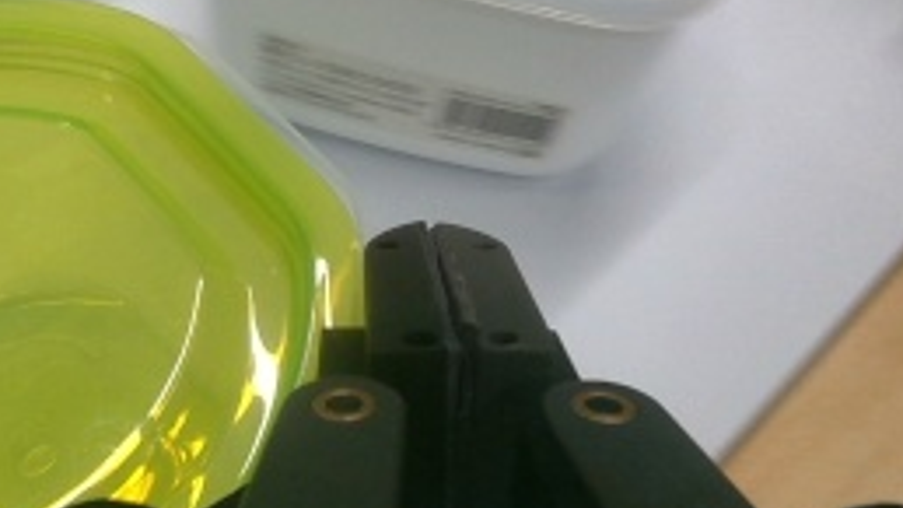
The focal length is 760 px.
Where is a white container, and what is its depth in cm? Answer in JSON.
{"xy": [460, 8], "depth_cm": 14.4}
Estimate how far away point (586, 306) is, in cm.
17.9
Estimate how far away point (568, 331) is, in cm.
17.5
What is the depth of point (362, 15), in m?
0.150
